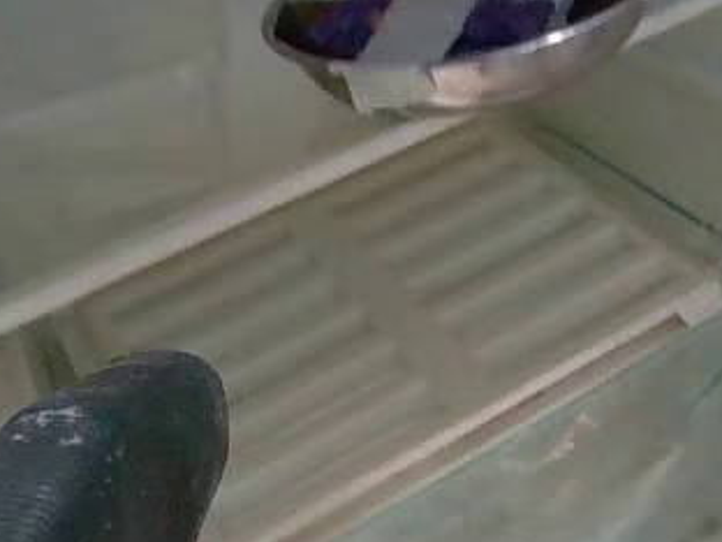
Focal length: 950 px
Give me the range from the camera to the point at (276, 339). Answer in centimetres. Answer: 53.5
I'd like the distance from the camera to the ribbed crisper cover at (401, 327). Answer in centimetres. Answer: 51.9
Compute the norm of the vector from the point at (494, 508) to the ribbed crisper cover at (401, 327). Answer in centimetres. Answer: 11.2
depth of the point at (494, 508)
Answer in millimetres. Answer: 509
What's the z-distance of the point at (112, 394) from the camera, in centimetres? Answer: 8.2
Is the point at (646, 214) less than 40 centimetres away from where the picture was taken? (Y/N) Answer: N.
